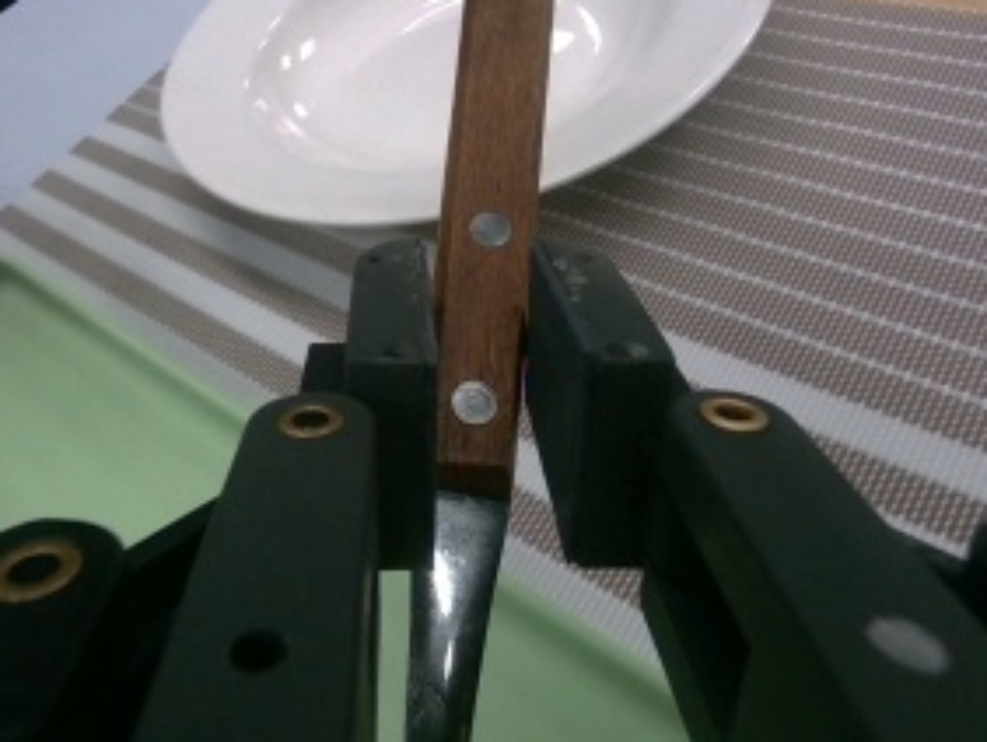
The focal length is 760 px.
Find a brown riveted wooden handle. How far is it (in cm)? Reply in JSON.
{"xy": [491, 166], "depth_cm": 10.4}
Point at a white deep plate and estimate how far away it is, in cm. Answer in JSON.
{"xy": [306, 92], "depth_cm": 29.6}
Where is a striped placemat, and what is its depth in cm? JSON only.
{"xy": [880, 232], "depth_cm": 20.3}
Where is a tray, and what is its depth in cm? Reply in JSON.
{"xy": [43, 421], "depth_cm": 23.8}
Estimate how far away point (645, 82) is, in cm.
21.6
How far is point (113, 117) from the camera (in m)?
0.346
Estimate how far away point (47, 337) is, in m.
0.261
